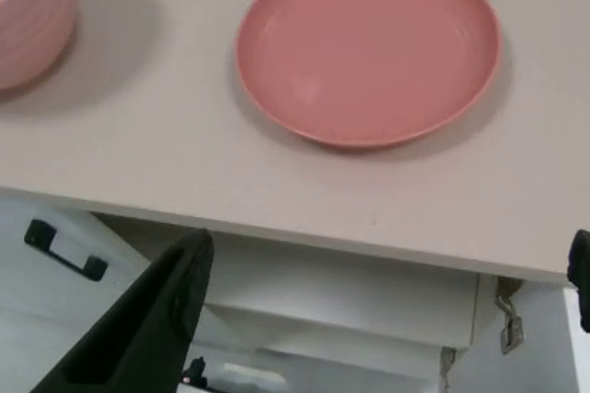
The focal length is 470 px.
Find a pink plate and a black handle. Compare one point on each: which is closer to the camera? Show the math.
Pink plate: pixel (366, 70), depth ~ 31.2 cm
Black handle: pixel (41, 231), depth ~ 38.3 cm
Compare the depths: 31.2 < 38.3
Closer to the camera: pink plate
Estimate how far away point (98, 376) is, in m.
0.081
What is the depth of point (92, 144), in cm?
30.3
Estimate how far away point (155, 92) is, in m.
0.315
